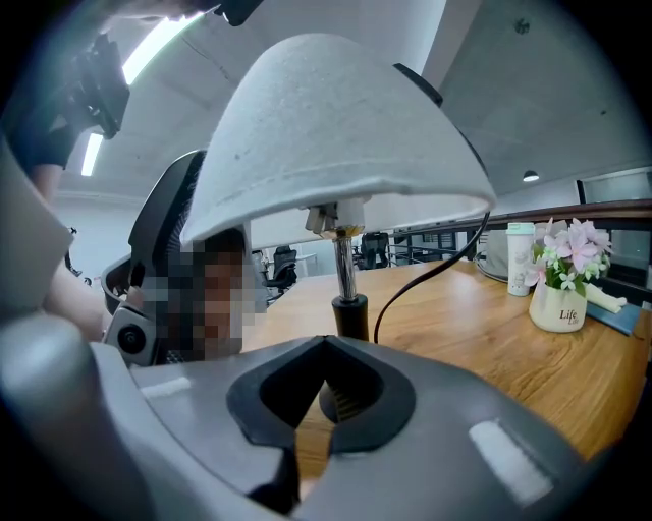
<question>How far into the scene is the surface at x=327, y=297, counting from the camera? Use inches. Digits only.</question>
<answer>20.6</answer>
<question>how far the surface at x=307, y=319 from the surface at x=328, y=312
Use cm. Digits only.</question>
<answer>6.1</answer>
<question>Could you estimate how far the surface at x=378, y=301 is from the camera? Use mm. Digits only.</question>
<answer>440</answer>
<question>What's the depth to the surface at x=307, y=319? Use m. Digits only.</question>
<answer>0.384</answer>
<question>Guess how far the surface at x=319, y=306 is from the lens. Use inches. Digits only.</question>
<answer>18.0</answer>
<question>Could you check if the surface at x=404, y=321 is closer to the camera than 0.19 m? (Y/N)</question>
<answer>N.</answer>
